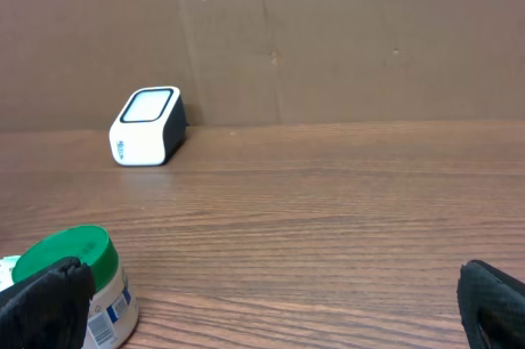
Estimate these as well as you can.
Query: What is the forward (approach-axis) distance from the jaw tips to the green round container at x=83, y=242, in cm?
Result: 14.6 cm
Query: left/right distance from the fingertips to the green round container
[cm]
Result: Left: 14.9 cm
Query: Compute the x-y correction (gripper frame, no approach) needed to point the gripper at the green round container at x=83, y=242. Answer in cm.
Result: Left: 14.9 cm, down: 11.1 cm
